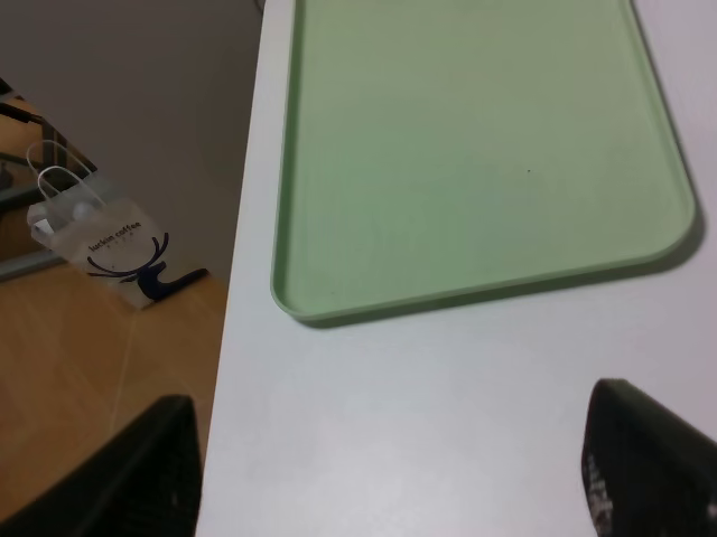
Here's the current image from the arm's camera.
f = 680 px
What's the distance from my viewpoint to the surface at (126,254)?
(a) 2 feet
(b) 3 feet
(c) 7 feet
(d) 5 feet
(d)
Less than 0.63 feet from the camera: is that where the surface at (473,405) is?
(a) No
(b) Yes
(a)
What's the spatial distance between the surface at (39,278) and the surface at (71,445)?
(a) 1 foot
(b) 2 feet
(b)
